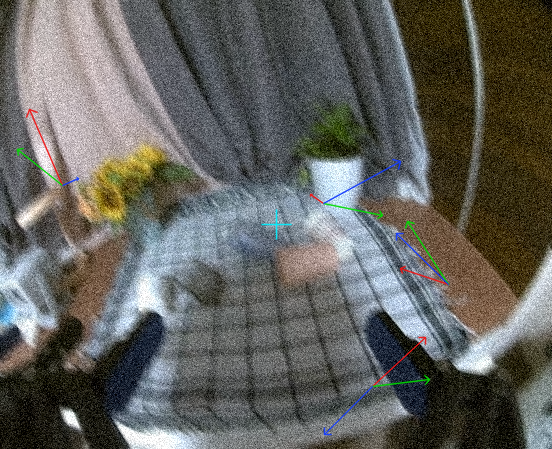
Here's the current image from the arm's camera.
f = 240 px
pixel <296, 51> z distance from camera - 53.5 centimetres.
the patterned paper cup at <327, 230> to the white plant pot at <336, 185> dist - 14.6 centimetres.
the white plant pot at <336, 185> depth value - 57.4 centimetres.
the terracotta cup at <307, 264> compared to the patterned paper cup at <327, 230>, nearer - The terracotta cup.
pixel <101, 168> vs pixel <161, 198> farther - Pixel <161, 198>.
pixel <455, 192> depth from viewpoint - 48.5 centimetres.
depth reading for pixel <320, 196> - 62.5 centimetres.
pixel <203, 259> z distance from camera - 55.9 centimetres.
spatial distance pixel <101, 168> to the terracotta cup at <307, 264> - 56.6 centimetres.
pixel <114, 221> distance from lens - 51.8 centimetres.
